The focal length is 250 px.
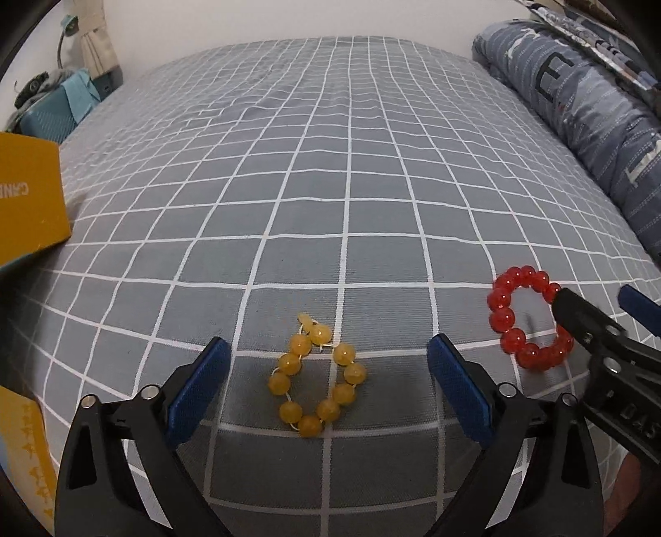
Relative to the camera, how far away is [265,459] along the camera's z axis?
3.19 inches

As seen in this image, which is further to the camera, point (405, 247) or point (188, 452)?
point (405, 247)

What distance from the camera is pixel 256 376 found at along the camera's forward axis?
103mm

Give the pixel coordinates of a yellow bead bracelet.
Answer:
[318, 378]

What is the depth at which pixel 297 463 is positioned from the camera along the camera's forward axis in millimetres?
81

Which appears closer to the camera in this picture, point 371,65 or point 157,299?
point 157,299

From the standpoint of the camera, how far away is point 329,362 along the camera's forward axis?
109 mm

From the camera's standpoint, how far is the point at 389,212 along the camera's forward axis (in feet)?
0.550

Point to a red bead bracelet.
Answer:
(525, 316)

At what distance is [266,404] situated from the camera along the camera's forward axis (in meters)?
0.096

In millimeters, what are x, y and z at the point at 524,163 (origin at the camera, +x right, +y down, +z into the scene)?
(267, -146, 244)

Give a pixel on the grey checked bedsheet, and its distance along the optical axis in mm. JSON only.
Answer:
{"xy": [331, 186], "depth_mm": 186}

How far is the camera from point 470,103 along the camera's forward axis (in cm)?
37.2

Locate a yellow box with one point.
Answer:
(29, 198)

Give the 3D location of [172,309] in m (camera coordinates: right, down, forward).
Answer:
(-0.087, 0.021, 0.121)

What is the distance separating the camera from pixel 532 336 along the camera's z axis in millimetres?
110

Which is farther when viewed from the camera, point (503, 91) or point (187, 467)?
point (503, 91)

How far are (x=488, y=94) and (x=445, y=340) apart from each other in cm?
66.4

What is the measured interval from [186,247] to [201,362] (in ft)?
0.313

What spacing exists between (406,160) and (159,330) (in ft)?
0.783

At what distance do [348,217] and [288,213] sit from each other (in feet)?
0.133

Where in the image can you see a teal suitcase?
(46, 116)

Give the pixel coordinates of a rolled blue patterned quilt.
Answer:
[578, 116]
